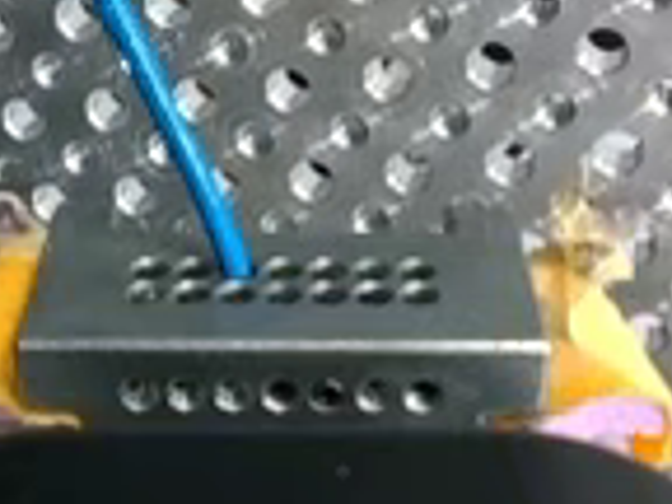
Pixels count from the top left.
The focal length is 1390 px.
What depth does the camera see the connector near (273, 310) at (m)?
The connector near (273, 310) sits about 0.118 m away.

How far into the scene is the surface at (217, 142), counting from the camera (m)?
The depth is 0.278 m.

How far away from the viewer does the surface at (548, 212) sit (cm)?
The surface at (548, 212) sits about 26.7 cm away.

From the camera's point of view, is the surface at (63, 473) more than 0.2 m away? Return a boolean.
false

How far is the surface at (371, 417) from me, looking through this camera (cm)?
Roughly 11.7 cm.

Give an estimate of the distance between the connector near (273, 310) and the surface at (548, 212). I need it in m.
Looks like 0.157 m.

